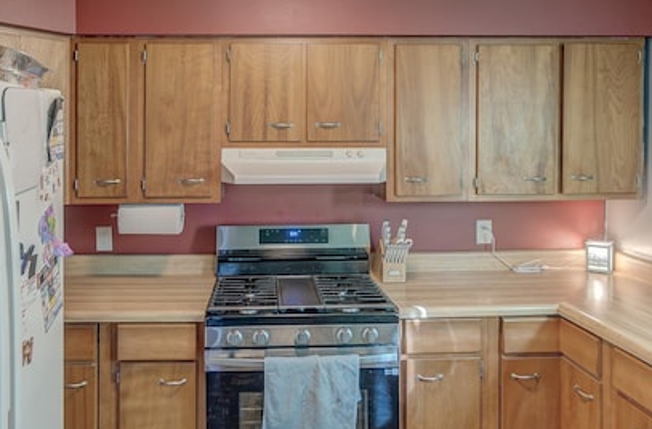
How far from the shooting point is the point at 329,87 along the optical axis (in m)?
3.25

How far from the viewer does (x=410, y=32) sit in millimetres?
3245

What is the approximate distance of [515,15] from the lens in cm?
326

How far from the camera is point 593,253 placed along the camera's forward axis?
11.4 feet

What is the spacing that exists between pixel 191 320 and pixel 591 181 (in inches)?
71.9

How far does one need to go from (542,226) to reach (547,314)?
85cm

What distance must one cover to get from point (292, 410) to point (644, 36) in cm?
219

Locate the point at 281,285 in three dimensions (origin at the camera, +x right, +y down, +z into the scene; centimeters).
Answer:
(-19, 31, 329)

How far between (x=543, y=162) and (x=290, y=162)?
43.9 inches

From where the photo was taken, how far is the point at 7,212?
152 centimetres

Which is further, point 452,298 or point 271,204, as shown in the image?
point 271,204

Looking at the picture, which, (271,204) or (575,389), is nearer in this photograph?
(575,389)

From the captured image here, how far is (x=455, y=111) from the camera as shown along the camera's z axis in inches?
129

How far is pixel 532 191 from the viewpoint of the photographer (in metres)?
3.32

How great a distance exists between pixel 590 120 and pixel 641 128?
0.79 ft

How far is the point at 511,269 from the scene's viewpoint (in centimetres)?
360

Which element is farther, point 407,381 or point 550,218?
point 550,218

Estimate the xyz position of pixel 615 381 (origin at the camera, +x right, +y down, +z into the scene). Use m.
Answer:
(0.95, 0.55, 2.42)

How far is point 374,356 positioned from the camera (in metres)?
2.80

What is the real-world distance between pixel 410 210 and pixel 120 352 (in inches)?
58.6

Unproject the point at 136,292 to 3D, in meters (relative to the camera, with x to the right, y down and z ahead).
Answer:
(-0.78, 0.32, 3.20)
